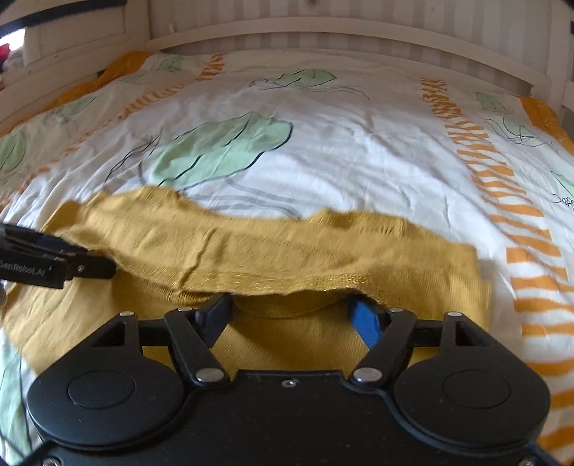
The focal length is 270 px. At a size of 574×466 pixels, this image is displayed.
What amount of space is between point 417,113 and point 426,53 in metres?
0.556

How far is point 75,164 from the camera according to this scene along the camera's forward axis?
379 mm

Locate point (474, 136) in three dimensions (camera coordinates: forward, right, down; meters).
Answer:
(0.394, 0.348, -0.187)

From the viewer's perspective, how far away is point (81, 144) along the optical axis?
447mm

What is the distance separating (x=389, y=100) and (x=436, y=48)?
0.485m

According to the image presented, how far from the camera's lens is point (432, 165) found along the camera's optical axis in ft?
1.023

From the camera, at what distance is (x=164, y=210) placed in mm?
244

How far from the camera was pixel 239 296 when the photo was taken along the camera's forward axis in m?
0.137

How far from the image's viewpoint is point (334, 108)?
48.4 cm

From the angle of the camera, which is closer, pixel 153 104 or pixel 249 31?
pixel 153 104

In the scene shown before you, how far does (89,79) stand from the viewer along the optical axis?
0.747 meters

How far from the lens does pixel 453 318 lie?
0.262 feet

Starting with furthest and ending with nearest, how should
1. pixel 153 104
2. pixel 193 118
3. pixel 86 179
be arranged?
pixel 153 104 > pixel 193 118 > pixel 86 179

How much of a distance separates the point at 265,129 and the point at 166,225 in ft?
0.886

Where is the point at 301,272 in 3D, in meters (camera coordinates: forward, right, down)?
(0.143, 0.006, 0.020)

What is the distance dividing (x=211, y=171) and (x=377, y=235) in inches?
8.54

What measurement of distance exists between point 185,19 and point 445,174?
1301 mm

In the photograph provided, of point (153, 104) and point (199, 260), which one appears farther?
point (153, 104)

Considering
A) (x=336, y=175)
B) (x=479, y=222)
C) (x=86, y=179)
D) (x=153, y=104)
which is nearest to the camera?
(x=479, y=222)

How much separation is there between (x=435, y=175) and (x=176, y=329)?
0.306m

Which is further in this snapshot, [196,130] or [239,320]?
[196,130]

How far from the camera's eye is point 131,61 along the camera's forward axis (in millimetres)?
861

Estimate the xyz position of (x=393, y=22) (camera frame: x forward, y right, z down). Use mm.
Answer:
(710, 387, -799)
